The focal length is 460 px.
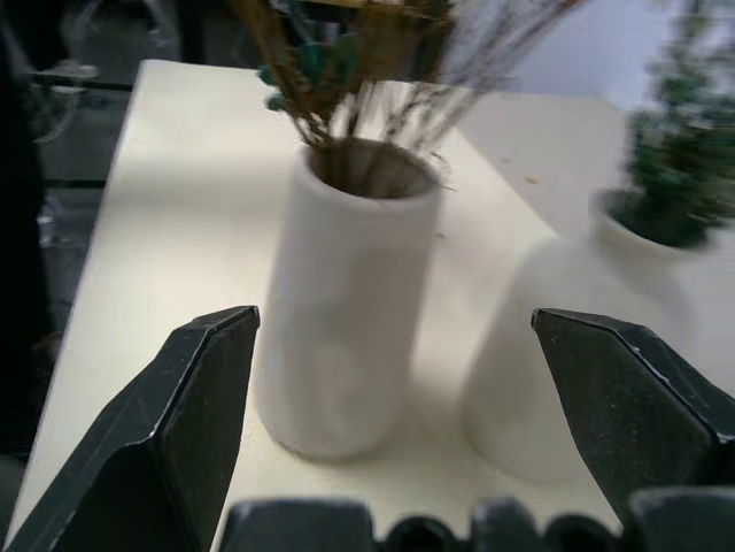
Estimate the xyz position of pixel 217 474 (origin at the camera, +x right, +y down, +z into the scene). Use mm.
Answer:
(-23, 32, 73)

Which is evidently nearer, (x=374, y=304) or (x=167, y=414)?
(x=167, y=414)

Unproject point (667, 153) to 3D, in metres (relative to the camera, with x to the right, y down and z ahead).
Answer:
(0.105, -0.042, 0.154)

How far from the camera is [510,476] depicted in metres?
0.231

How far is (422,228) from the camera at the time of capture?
168mm

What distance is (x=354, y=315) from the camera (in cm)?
17.6

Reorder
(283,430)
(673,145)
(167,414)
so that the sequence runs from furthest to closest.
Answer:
(283,430) > (673,145) > (167,414)

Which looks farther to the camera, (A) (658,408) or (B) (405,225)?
(B) (405,225)

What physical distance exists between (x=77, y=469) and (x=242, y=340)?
39 millimetres

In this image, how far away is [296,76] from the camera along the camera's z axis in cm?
13.6

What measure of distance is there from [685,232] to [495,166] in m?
0.364

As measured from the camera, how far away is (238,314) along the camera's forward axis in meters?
0.091

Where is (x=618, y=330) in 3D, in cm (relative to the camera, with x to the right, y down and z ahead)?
(4.4, 0.9, 7.7)

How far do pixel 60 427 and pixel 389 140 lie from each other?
0.202 meters

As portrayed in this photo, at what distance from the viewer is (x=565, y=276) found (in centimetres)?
18.0

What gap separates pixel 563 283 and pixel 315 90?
0.119 m

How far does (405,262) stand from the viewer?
0.172 metres

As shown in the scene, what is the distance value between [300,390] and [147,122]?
39.1 cm

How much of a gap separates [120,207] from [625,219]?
34.4 cm

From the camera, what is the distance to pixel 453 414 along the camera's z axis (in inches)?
9.79

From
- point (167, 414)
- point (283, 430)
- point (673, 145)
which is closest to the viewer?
point (167, 414)

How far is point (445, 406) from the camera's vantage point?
0.251 m
